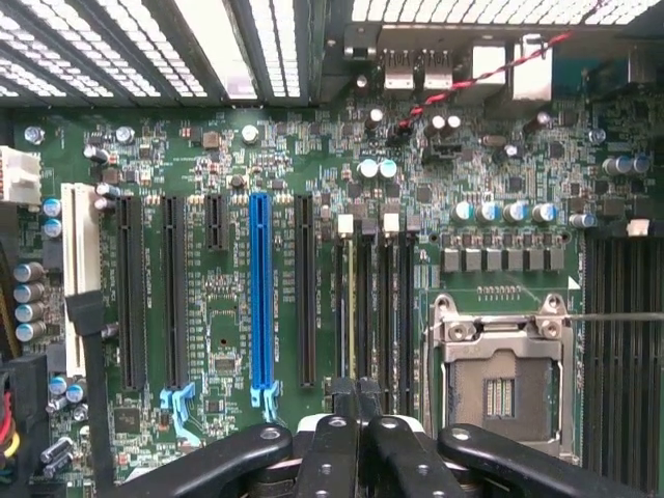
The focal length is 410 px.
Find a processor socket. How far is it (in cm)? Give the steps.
Position in the image: (498, 385)
Edge pixels: (442, 376), (573, 376)
Apparent size = 573 − 442 = 131 px
Physical size ≈ 6.7 cm
Distance from the camera = focal length × physical size / apparent size = 410 × 6.7 / 131 = 21.0 cm
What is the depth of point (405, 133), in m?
0.182
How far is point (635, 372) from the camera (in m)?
0.204
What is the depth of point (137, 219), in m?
0.188
